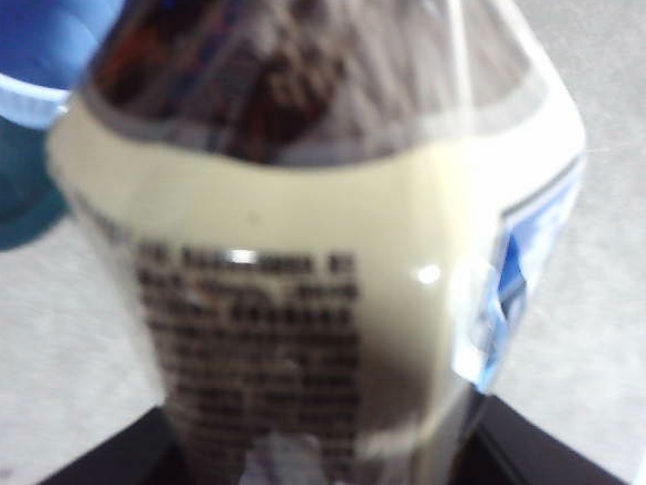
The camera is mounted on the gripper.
**Question:** How far away does the point at (404, 151) sit from the point where this was shot (cm)? Just the number.
**Answer:** 13.6

**Question:** Please tell me whether the point at (322, 157) or the bottle at pixel (320, 256) is farther from the camera.
**Answer:** point at (322, 157)

**Question:** How much distance separates the camera from the point at (496, 422) (cm)? Just the number.
**Answer:** 8.5

**Question:** Please determine how far apart the point at (170, 11) and the bottle at pixel (320, 256) are. Measure in cm. Just the number.
**Answer:** 12.2

